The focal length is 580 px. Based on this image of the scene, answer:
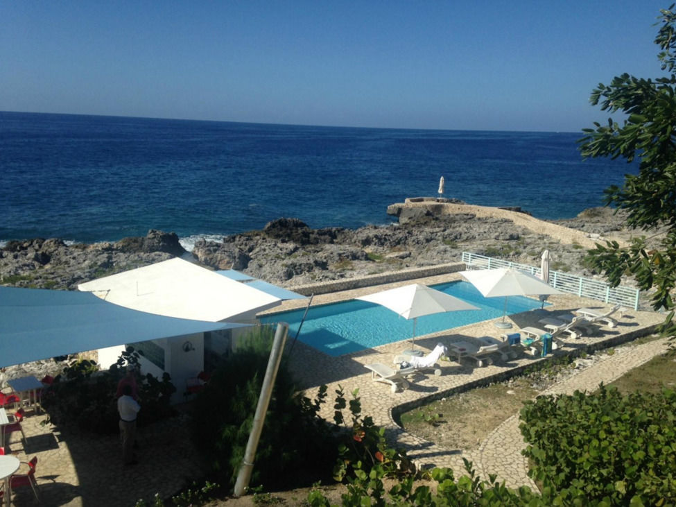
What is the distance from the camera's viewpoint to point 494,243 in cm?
2949

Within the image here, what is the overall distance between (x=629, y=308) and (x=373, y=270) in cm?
964

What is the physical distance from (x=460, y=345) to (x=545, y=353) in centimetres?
207

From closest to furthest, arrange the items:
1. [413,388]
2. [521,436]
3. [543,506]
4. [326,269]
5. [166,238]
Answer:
1. [543,506]
2. [521,436]
3. [413,388]
4. [326,269]
5. [166,238]

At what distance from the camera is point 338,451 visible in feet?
25.6

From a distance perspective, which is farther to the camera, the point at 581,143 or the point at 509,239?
the point at 509,239

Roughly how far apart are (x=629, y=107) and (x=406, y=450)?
5725mm

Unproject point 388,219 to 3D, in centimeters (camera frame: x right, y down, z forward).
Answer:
(409, -274, 4663)

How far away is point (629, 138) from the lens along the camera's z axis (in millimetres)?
7016

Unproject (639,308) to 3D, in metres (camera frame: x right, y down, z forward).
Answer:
(8.87, 1.61, 16.95)

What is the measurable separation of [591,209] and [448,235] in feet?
63.0

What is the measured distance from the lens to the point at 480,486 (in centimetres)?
463

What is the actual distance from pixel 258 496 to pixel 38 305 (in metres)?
3.67

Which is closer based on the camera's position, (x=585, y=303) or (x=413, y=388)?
(x=413, y=388)

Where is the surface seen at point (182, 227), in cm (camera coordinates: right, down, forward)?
(-1150, -195, 4284)

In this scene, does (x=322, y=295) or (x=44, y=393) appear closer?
(x=44, y=393)

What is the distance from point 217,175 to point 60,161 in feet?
64.2

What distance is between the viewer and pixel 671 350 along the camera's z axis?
42.2ft

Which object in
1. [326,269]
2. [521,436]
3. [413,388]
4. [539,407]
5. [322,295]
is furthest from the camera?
[326,269]

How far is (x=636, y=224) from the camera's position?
25.4 feet

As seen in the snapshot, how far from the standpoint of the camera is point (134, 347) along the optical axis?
10152mm

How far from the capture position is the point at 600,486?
5327 mm

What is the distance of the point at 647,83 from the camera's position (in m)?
7.61
